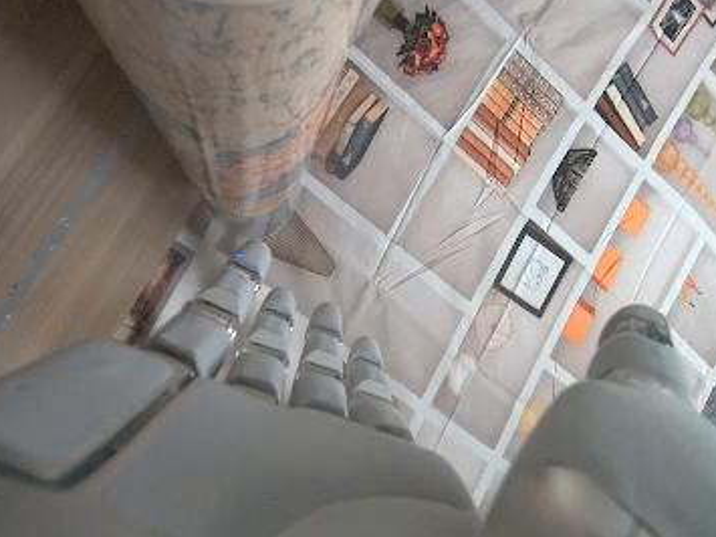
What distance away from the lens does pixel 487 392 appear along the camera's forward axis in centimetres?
65.1

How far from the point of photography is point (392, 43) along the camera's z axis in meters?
0.66

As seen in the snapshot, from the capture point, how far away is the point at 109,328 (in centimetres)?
49.6

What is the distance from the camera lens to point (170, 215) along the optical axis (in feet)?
1.57

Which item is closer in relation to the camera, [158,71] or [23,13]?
[158,71]

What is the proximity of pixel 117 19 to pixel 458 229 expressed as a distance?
568mm

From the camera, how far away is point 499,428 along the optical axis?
65.1cm

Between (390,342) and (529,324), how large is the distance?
0.737ft

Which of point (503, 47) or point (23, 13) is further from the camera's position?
point (503, 47)

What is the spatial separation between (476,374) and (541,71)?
44.4cm

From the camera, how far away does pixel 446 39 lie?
26.64 inches

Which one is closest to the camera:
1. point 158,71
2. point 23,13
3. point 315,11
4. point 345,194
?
point 315,11

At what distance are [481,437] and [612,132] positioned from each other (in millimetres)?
500

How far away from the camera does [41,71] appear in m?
0.20

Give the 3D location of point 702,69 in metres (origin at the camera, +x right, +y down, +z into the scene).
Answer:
(0.599, -0.316, 0.770)

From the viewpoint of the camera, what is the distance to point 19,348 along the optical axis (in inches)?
12.65

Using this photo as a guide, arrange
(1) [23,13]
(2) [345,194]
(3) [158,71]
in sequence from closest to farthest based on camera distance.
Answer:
(3) [158,71] → (1) [23,13] → (2) [345,194]

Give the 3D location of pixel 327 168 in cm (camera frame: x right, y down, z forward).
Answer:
(-3.9, -12.4, 62.5)

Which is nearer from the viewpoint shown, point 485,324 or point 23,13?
point 23,13

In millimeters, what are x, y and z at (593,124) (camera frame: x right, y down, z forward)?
(381, -213, 718)

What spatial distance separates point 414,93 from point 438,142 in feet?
0.23

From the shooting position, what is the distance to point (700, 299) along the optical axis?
0.74m

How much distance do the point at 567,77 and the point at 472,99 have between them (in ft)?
0.56
